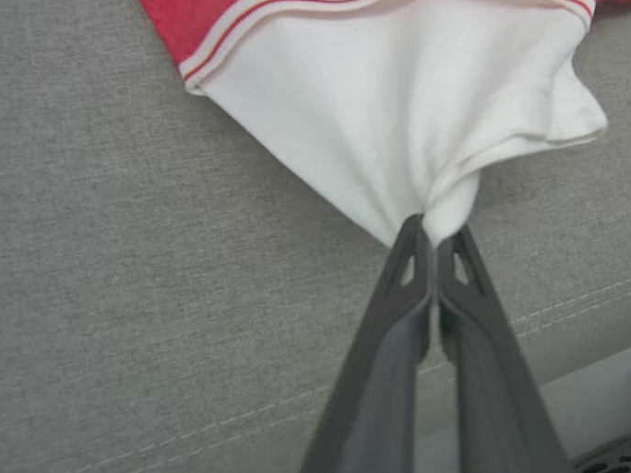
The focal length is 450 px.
How big is the depth gap between the spot at (245, 186) and the spot at (436, 92)? Answer: 5.9cm.
Verify: the spot at (346, 89) has smaller depth from the camera than the spot at (272, 327). Reply YES or NO. Answer: YES.
What's the depth to the spot at (618, 206)? Answer: 18.7cm.
what is distance of the spot at (233, 33) to the camera Answer: 15.6cm.
Has the spot at (118, 446) got more than 9cm of space between it and the camera? Reply YES or NO. Answer: YES.
